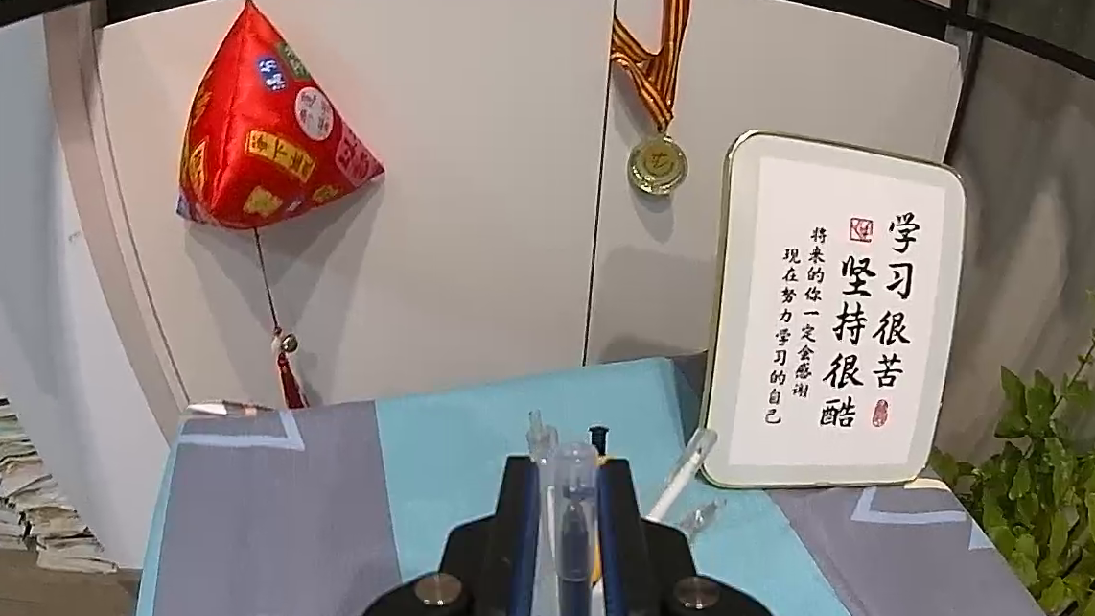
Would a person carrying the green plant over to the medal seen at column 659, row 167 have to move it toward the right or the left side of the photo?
Left.

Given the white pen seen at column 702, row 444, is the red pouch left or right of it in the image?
Left.

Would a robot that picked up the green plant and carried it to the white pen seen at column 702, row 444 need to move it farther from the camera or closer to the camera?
Closer.

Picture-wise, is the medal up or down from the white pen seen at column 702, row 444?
Up.

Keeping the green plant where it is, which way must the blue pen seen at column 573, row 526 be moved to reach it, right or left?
Right.

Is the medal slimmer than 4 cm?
Nope.

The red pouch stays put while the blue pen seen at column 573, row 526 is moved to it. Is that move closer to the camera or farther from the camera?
Farther.

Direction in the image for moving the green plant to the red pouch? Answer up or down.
Up.

